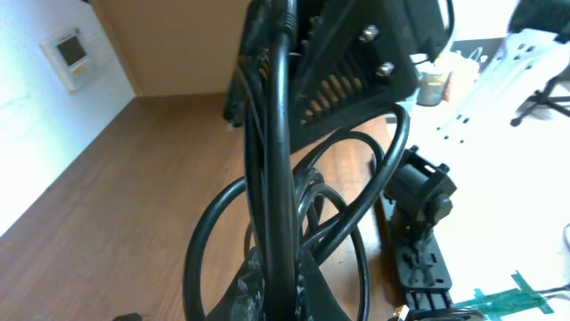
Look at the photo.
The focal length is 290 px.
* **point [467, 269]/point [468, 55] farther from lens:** Point [468, 55]
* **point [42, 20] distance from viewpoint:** 0.663 m
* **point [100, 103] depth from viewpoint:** 0.835 m
